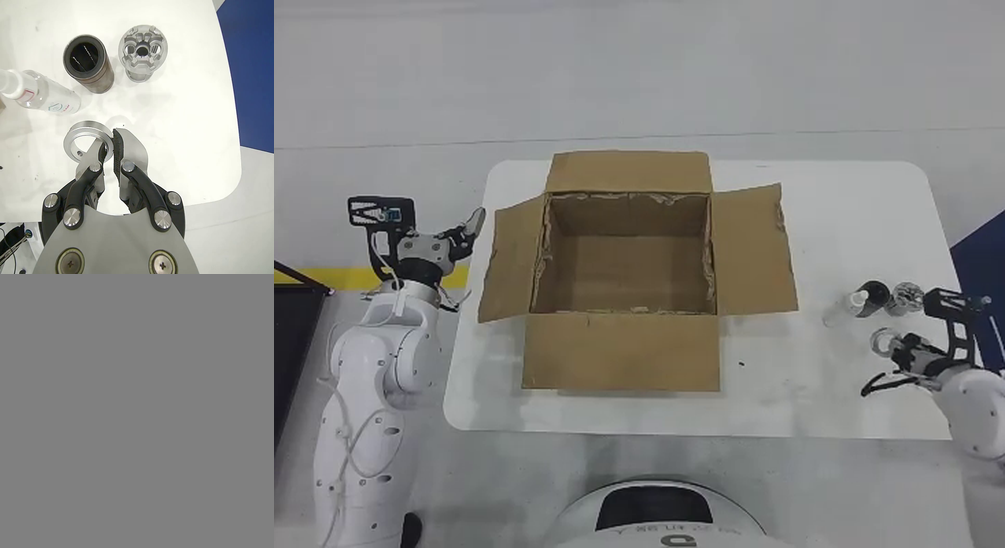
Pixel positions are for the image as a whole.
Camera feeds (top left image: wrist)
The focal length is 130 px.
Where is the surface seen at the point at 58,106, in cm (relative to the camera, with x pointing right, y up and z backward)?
(-10.0, 3.7, -14.5)

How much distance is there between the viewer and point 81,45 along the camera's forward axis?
0.132 metres

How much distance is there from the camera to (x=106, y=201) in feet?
0.723

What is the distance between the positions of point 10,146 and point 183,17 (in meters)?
0.381

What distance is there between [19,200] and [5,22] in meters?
0.347

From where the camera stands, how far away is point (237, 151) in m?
0.218

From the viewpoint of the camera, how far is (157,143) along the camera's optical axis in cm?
21.3

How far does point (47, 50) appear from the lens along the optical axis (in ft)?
0.617

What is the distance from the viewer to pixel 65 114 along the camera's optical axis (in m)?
0.191

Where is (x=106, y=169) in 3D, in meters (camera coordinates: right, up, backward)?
(-0.055, -0.057, -0.214)

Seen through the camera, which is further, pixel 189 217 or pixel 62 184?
pixel 189 217

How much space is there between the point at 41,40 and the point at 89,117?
161 mm

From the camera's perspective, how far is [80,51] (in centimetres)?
13.9

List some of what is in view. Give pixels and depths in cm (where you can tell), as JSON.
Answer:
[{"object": "clear plastic spray bottle", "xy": [40, 94]}, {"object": "dark steel cylinder sleeve", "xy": [92, 70], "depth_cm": 13.0}, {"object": "grey cast metal hub", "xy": [142, 55], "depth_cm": 14.6}, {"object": "flat silver metal ring", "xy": [84, 126]}]

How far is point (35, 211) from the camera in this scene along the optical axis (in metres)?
0.220

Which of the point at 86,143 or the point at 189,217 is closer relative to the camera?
the point at 86,143

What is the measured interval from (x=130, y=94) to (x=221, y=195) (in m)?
0.236
